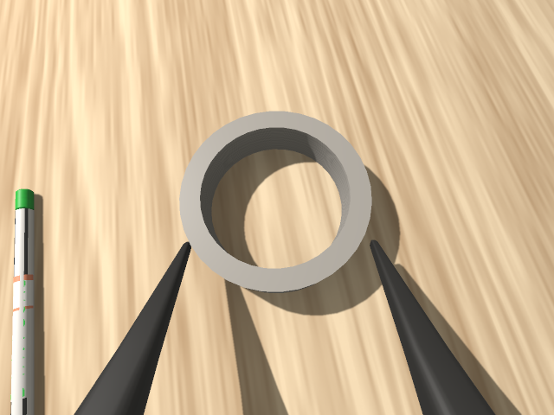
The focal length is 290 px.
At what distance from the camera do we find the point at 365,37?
206 mm

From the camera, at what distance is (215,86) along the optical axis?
0.197 m

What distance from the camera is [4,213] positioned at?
0.172 m

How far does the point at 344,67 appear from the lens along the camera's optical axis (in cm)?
19.9

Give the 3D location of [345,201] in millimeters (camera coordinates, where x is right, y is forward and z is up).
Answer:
(37, 156, 3)

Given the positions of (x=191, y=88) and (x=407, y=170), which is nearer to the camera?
(x=407, y=170)

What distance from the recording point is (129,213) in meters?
0.170

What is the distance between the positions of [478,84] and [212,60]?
18.0 centimetres

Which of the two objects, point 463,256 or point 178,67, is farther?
point 178,67

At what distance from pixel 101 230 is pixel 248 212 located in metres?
0.086

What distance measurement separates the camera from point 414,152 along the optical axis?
0.177m

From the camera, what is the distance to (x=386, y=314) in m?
0.150

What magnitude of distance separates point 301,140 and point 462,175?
98 mm

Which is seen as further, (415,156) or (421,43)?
(421,43)

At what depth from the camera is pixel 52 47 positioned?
8.32 inches

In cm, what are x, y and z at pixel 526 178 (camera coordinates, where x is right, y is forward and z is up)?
(14.7, 17.0, 1.7)

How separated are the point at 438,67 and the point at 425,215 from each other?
0.108 metres
